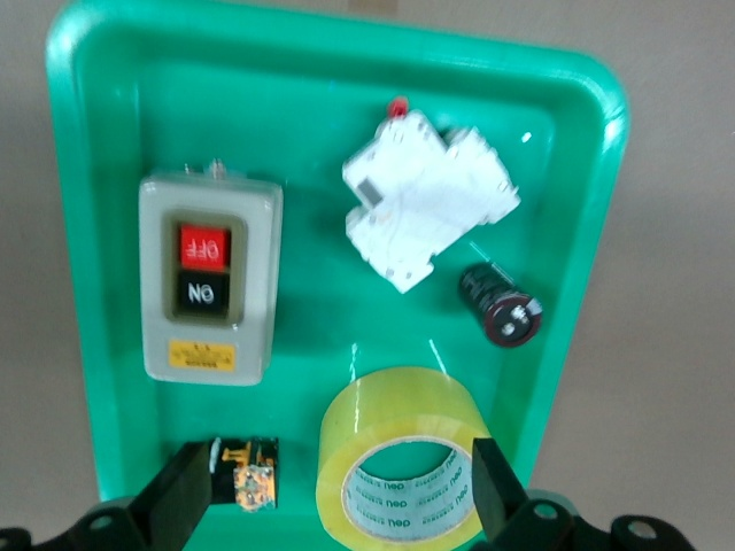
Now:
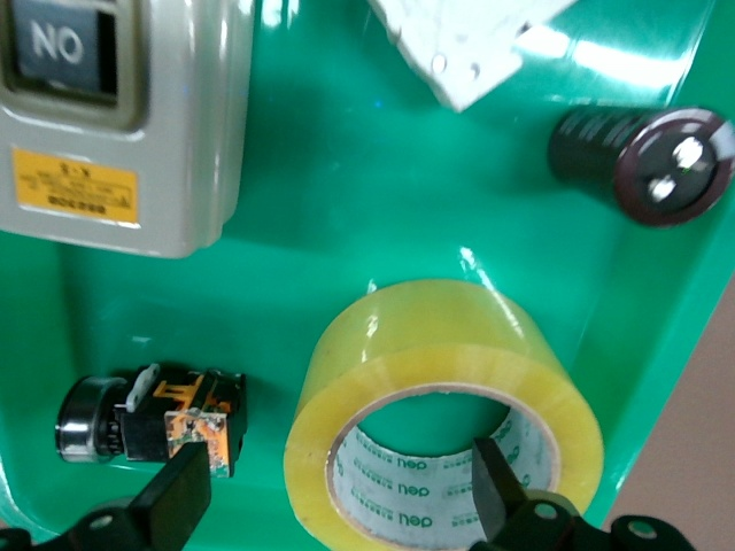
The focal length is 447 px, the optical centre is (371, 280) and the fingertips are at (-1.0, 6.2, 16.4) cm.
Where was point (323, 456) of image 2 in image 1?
[340, 488]
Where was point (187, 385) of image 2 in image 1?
[241, 449]
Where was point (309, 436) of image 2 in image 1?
[331, 477]
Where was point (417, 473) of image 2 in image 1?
[398, 492]
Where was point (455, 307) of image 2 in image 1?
[412, 389]
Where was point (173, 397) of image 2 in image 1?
[235, 459]
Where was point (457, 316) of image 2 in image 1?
[414, 396]
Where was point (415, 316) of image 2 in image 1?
[388, 396]
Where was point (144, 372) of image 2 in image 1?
[213, 444]
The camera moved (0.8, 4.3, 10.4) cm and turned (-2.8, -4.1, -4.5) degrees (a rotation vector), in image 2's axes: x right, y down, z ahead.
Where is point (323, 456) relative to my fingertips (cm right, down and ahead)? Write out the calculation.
In image 1: (340, 488)
Lens distortion: small
Corrected for the turn = (340, 488) rotated by (2.8, 4.1, 4.5) degrees = (357, 460)
Disparity in x = 357 - 323 = 34 px
Pixels from centre = 357 - 371 = -14 px
Depth = (focal length * move right - pixels from centre * move ahead) / disparity = (447 * 0.8 - (-14) * 10.4) / 34 = (357.6 - (-145.6)) / 34 = 503.2 / 34 = 14.8 cm
Right of the camera = (x - centre x) * depth / focal length = (323 - 371) * 14.8 / 447 = -1.6 cm
Down from the camera = (y - centre y) * depth / focal length = (456 - 280) * 14.8 / 447 = 5.8 cm
From the fingertips = (right, down, depth) - fingertips = (-1.6, 5.8, 14.8) - (-1.0, 6.2, 16.4) = (-0.6, -0.4, -1.6) cm
Would closing now pinch that exact spot? yes
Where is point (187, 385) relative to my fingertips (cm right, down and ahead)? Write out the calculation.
In image 1: (241, 449)
Lens distortion: small
Corrected for the turn = (241, 449) rotated by (2.8, 4.1, 4.5) degrees = (265, 413)
Disparity in x = 265 - 187 = 78 px
Pixels from centre = 265 - 371 = -106 px
Depth = (focal length * move right - pixels from centre * move ahead) / disparity = (447 * 0.8 - (-106) * 10.4) / 78 = (357.6 - (-1102.4)) / 78 = 1460 / 78 = 18.7 cm
Right of the camera = (x - centre x) * depth / focal length = (187 - 371) * 18.7 / 447 = -7.7 cm
Down from the camera = (y - centre y) * depth / focal length = (385 - 280) * 18.7 / 447 = 4.4 cm
From the fingertips = (right, down, depth) - fingertips = (-7.7, 4.4, 18.7) - (-1.0, 6.2, 16.4) = (-6.7, -1.8, 2.3) cm
Would closing now pinch that exact spot? no
